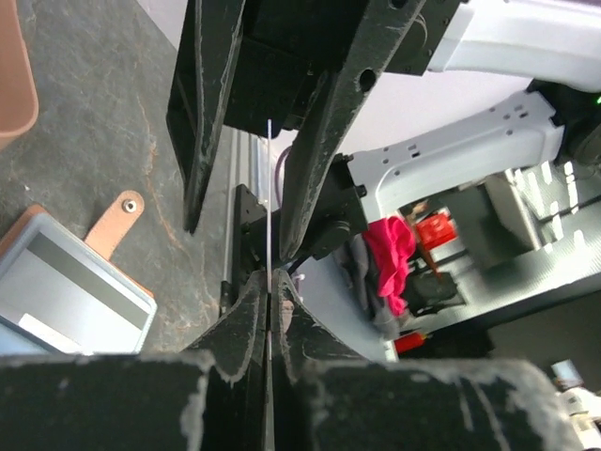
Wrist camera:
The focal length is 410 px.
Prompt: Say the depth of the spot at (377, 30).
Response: 16.5 cm

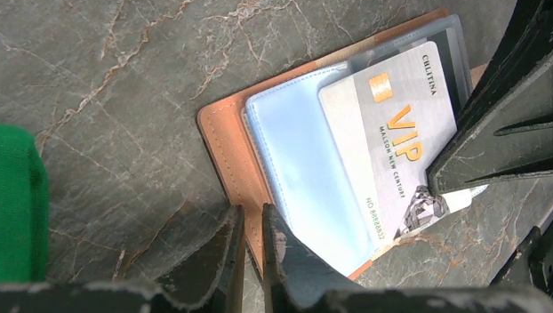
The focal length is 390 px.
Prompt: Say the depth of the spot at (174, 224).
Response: 13.7 cm

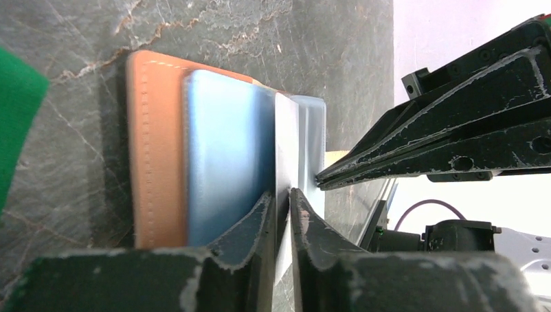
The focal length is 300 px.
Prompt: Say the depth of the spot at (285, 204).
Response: 14.2 cm

